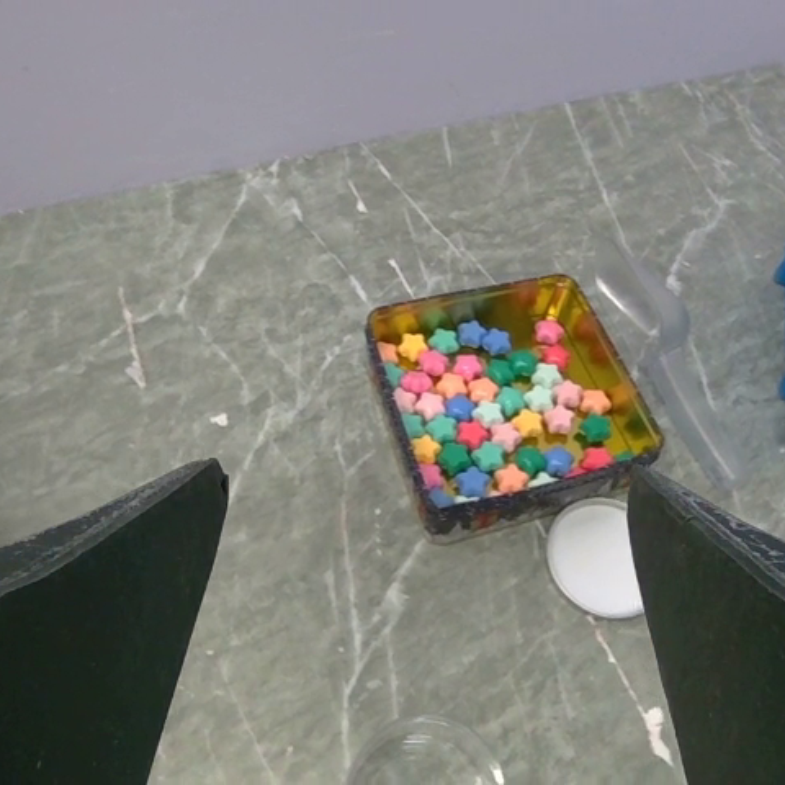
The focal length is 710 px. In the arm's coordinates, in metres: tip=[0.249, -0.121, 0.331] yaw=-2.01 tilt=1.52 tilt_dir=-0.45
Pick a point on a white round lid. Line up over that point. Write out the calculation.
White round lid: at (589, 540)
Going straight down, the gripper lands at: (380, 751)
Error right in the image ≈ 0.136 m
Error up in the image ≈ 0.137 m
Image right, in the arm's axes = (cos(yaw), sin(yaw)) = (cos(-2.01), sin(-2.01)) = (-0.425, -0.905)
Image up, in the arm's axes = (-sin(yaw), cos(yaw)) = (0.905, -0.425)
Move = error right * image right + error up * image up = 0.136 * (-0.425, -0.905) + 0.137 * (0.905, -0.425) = (0.066, -0.181) m
Target = tip + move = (0.249, -0.121) + (0.066, -0.181) = (0.315, -0.302) m
Length of the move = sqrt(0.066^2 + (-0.181)^2) = 0.193 m
Lined up to begin with (within 0.02 m)? 0.193 >= 0.02, so no
